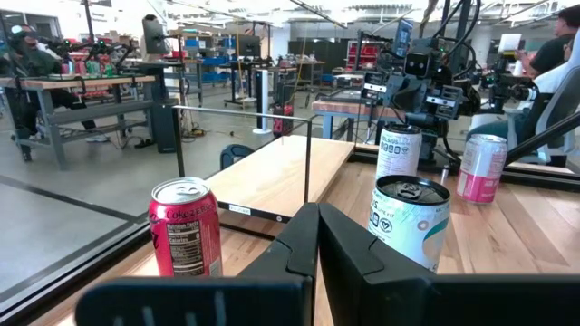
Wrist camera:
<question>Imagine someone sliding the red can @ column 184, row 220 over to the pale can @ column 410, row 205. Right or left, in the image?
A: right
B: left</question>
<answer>A</answer>
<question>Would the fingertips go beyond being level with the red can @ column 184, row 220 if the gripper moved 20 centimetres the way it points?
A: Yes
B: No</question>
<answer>A</answer>
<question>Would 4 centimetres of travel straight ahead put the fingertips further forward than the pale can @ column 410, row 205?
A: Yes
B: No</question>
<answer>B</answer>
